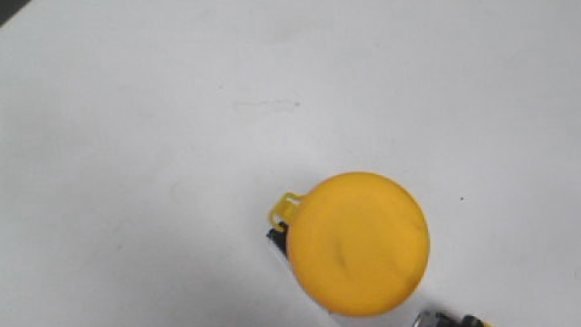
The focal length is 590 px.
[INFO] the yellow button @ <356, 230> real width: 0.038 m.
